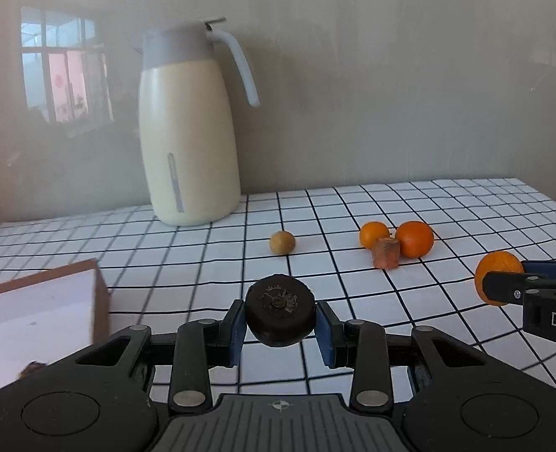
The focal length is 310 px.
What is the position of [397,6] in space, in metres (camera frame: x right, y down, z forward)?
(0.198, -0.369, 0.399)

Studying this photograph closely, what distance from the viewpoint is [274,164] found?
51.1 centimetres

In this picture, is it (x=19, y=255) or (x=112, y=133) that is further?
(x=112, y=133)

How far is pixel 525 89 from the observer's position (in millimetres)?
459

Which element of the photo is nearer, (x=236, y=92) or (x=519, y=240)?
(x=519, y=240)

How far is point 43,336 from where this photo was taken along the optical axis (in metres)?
0.225

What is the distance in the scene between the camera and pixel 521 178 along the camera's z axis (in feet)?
1.794

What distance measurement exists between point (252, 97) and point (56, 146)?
0.384 metres

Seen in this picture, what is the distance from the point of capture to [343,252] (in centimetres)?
34.0

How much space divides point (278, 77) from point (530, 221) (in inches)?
17.96

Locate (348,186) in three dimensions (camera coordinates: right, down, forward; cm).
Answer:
(12.3, -6.9, 53.7)

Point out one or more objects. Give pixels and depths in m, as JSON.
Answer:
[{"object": "cream thermos jug", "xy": [187, 141], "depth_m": 0.368}, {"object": "dark brown round fruit", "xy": [279, 311], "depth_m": 0.131}]

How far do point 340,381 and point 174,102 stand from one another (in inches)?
13.60

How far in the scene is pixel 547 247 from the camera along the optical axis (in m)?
0.304

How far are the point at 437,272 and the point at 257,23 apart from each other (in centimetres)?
42.7

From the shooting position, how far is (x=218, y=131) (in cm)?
38.8

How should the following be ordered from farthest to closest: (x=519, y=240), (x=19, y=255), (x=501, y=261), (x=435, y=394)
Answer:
1. (x=19, y=255)
2. (x=519, y=240)
3. (x=501, y=261)
4. (x=435, y=394)

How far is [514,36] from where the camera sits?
0.408 m
